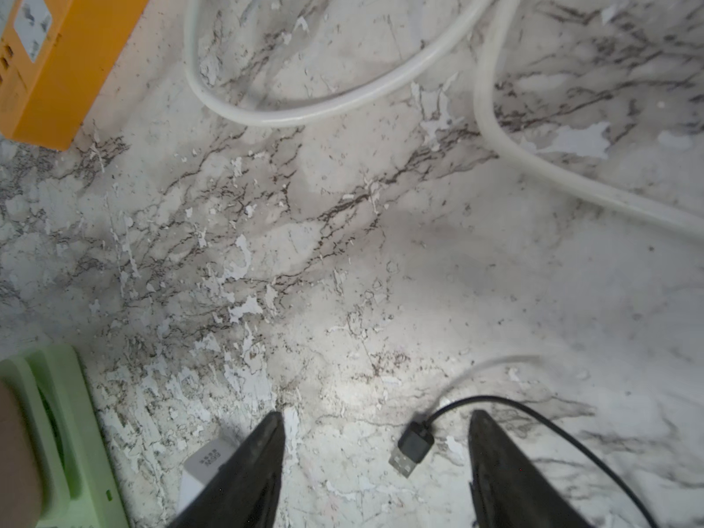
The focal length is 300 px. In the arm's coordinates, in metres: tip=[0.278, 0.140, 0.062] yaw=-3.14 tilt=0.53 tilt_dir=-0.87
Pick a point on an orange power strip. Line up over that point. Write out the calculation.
Orange power strip: at (62, 41)
Spot straight below the gripper: (409, 364)
Offset right in the picture ~ -0.211 m
Offset up in the picture ~ 0.170 m
Picture right, in the arm's axes = (cos(yaw), sin(yaw)) = (cos(-3.14), sin(-3.14)) = (-1.000, -0.002)
Picture up, in the arm's axes = (-sin(yaw), cos(yaw)) = (0.002, -1.000)
Move = offset right * picture right + offset up * picture up = -0.211 * (-1.000, -0.002) + 0.170 * (0.002, -1.000) = (0.211, -0.170) m
Goal = tip + move = (0.278, 0.140) + (0.211, -0.170) = (0.489, -0.030) m
Distance to move = sqrt(0.211**2 + (-0.170)**2) = 0.271 m
Already lined up (within 0.02 m)? 0.271 >= 0.02, so no
